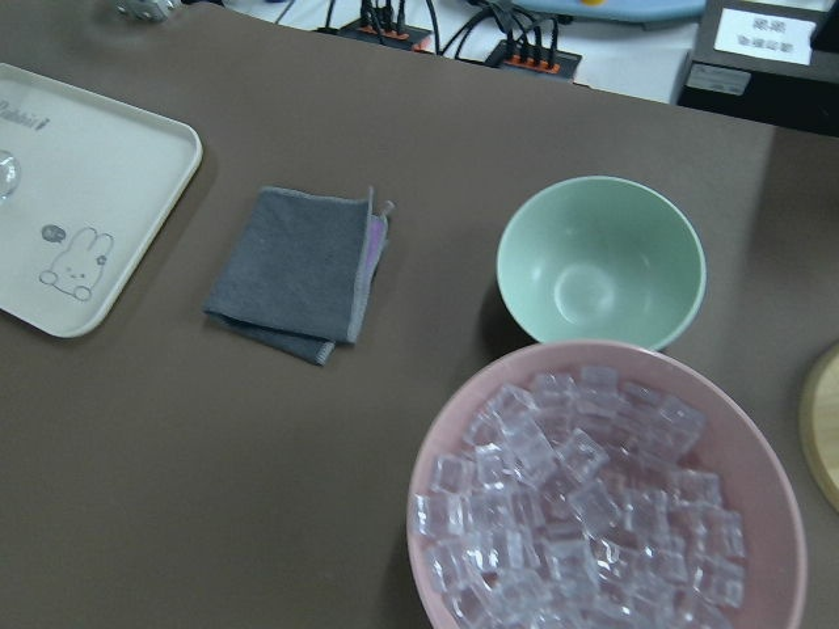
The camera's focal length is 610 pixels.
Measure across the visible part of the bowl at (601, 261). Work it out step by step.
Actual size ≈ 13.8 cm
Edge pixels: (497, 253), (704, 267)
Size in pixels = sqrt((704 - 497)^2 + (267 - 253)^2) = 207 px
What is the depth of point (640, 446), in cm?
37.3
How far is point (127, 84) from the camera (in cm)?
61.0
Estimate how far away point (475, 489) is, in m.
0.369
